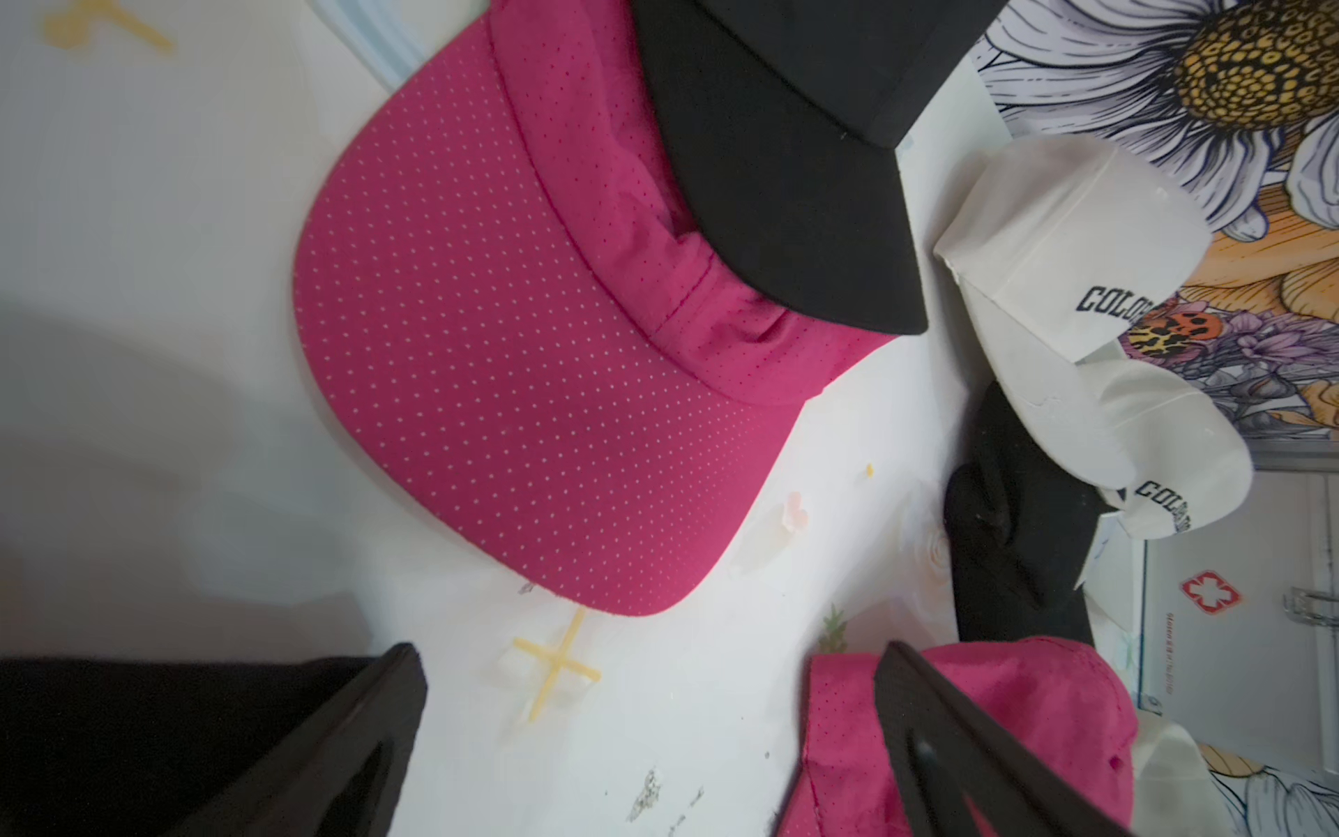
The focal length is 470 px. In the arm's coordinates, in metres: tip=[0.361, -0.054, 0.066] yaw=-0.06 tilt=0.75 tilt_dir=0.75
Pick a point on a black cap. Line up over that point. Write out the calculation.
Black cap: at (792, 88)
Spot straight below the gripper: (566, 598)
Error right in the picture ≈ 0.087 m
Error up in the picture ≈ 0.169 m
Picture right, in the arm's axes = (cos(yaw), sin(yaw)) = (cos(-0.06), sin(-0.06)) = (0.998, -0.060)
Picture up, in the arm's axes = (-sin(yaw), cos(yaw)) = (0.060, 0.998)
Move = error right · picture right + error up · picture up = 0.087 · (0.998, -0.060) + 0.169 · (0.060, 0.998) = (0.097, 0.163) m
New position = tip + move = (0.361, -0.054) + (0.097, 0.163) = (0.458, 0.109) m
Distance to move = √(0.097² + 0.163²) = 0.190 m
Lined up before the move (within 0.02 m)? 0.190 ≥ 0.02, so no
